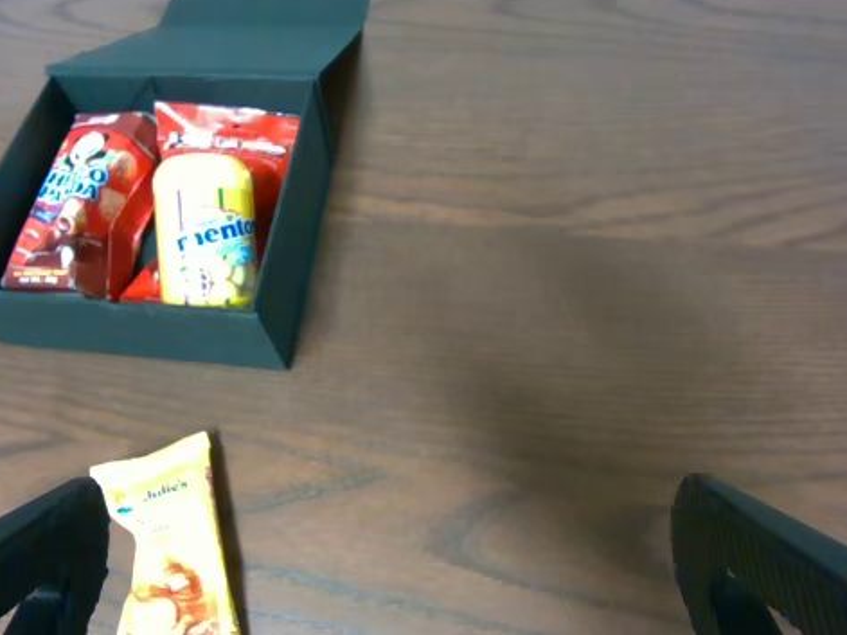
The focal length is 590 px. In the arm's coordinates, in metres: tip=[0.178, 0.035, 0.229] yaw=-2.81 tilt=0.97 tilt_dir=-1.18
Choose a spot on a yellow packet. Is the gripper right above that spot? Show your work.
Yellow packet: pixel (157, 484)
Where the gripper would land: (419, 613)
Error right in the picture ≈ -0.141 m
Error up in the picture ≈ 0.060 m
Picture right, in the arm's axes = (cos(yaw), sin(yaw)) = (cos(-2.81), sin(-2.81)) = (-0.946, -0.326)
Picture up, in the arm's axes = (-sin(yaw), cos(yaw)) = (0.326, -0.946)
Move = error right * picture right + error up * picture up = -0.141 * (-0.946, -0.326) + 0.060 * (0.326, -0.946) = (0.153, -0.011) m
Target = tip + move = (0.178, 0.035) + (0.153, -0.011) = (0.331, 0.024) m
Length of the move = sqrt(0.153^2 + (-0.011)^2) = 0.153 m
Lined up (within 0.02 m)? 0.153 >= 0.02, so no
